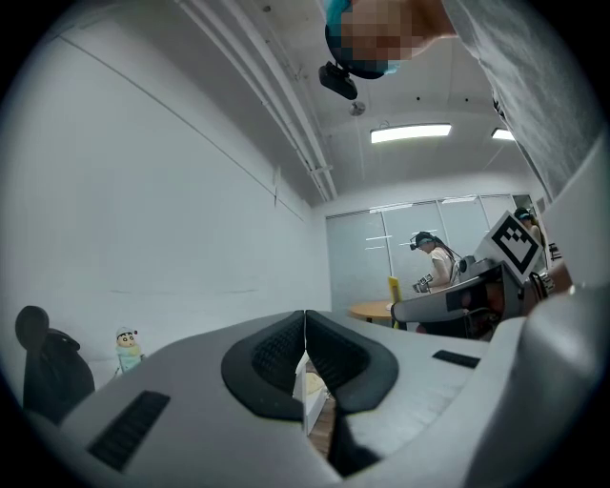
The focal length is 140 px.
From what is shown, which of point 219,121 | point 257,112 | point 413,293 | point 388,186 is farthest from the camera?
point 388,186

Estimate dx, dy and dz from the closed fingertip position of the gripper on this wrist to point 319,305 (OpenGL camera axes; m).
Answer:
(0.289, -1.072, -2.316)

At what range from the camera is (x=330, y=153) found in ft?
8.649

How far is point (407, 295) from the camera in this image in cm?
192.8

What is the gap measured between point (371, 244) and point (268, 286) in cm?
187.7

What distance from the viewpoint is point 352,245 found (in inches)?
98.23

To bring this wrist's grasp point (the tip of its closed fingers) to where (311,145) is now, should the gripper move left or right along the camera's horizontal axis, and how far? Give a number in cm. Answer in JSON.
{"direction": "right", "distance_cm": 9.5}

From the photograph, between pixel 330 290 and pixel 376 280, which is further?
pixel 330 290

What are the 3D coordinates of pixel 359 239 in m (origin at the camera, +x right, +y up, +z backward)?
(1.011, 0.048, -2.463)

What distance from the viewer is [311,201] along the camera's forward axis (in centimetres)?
300.2

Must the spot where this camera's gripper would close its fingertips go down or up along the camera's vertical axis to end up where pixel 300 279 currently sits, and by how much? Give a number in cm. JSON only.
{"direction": "down", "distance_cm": 47.9}

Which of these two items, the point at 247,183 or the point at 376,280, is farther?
the point at 376,280

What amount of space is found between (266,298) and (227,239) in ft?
2.168

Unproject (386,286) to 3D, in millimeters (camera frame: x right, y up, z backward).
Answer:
(1357, -719, -2096)

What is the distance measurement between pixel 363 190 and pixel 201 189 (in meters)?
2.694

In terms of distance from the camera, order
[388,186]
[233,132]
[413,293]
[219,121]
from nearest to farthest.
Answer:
1. [219,121]
2. [233,132]
3. [413,293]
4. [388,186]

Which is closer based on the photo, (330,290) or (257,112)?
(257,112)

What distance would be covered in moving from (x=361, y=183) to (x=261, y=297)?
2.715m

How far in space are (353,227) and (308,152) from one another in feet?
4.986

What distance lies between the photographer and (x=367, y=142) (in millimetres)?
2204

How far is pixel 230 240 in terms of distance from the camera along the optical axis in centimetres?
100.4

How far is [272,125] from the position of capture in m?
1.829

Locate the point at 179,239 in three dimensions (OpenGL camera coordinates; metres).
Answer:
(-0.687, 0.015, -0.657)

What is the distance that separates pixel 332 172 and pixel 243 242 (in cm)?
266.2

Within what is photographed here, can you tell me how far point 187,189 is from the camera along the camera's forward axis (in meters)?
0.708

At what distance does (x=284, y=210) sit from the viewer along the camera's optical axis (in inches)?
74.17

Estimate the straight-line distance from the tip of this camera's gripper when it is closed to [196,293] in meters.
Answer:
0.903
